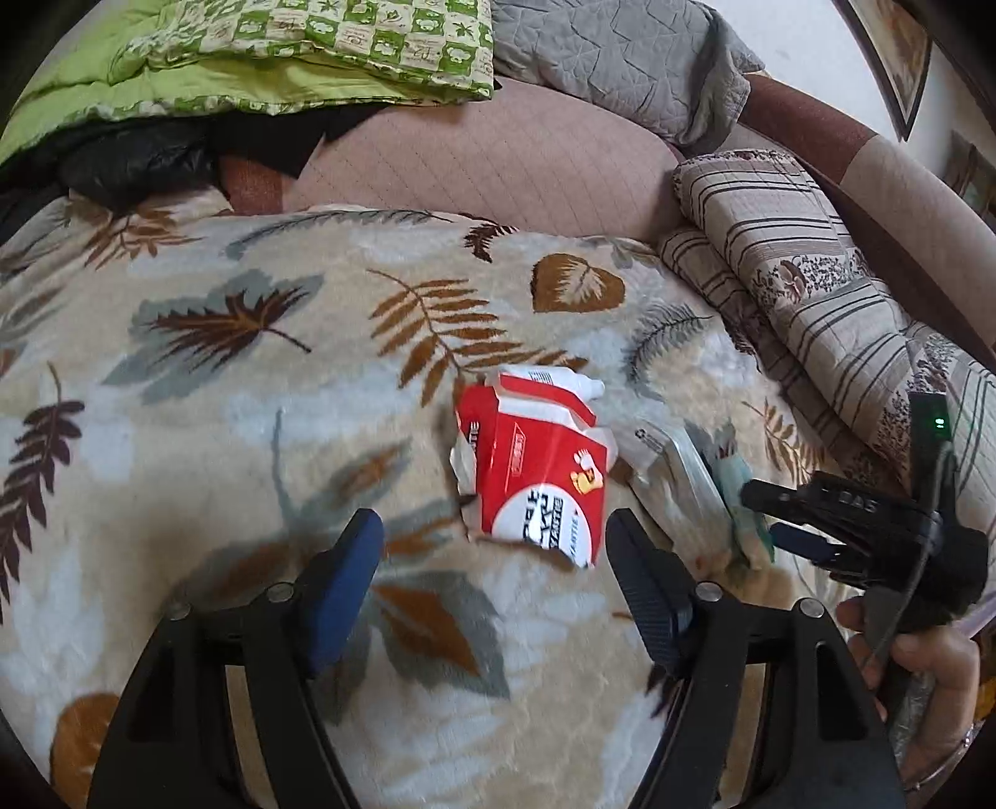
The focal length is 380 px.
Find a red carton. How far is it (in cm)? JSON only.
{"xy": [536, 480], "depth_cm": 17.6}
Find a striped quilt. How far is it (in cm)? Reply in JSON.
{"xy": [810, 299], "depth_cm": 36.7}
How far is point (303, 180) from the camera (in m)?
0.337
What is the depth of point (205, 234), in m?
0.264
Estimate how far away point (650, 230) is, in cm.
54.5
